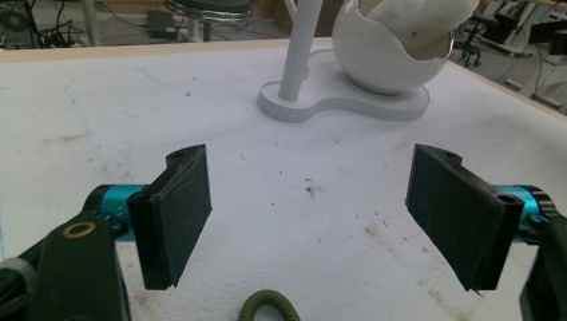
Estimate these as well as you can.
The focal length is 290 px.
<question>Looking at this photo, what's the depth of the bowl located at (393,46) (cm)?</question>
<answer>About 29 cm.</answer>
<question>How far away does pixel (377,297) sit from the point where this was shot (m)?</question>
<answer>About 0.16 m.</answer>
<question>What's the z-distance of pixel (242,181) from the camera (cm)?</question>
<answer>About 21 cm.</answer>
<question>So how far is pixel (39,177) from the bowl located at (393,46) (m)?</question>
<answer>About 0.31 m.</answer>
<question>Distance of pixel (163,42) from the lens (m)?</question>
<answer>About 1.90 m.</answer>
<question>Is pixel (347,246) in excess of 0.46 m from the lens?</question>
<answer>No.</answer>
